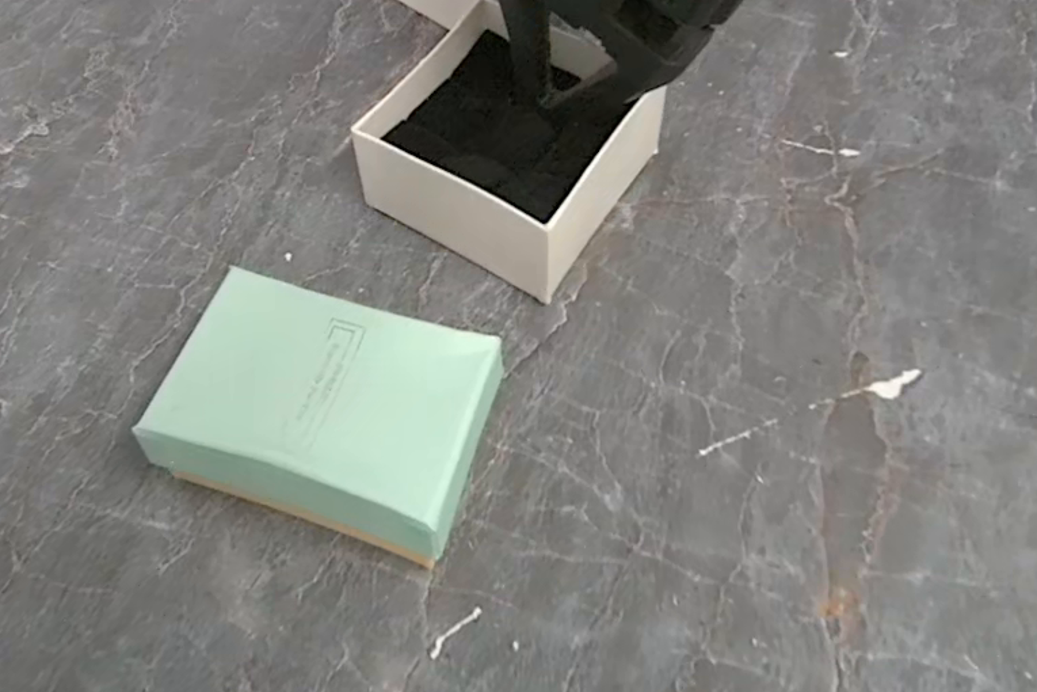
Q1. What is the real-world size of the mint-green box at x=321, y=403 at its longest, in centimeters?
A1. 8.1 cm.

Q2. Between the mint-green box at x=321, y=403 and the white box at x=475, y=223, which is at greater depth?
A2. The white box.

